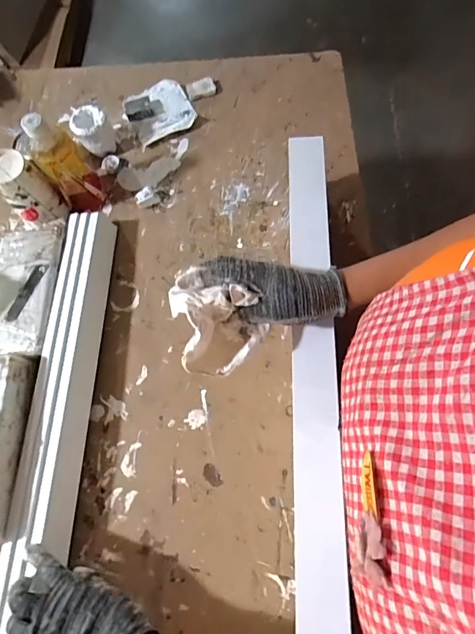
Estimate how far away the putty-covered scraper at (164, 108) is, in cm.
79.1
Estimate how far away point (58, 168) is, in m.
0.631
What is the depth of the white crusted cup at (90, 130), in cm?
74.3
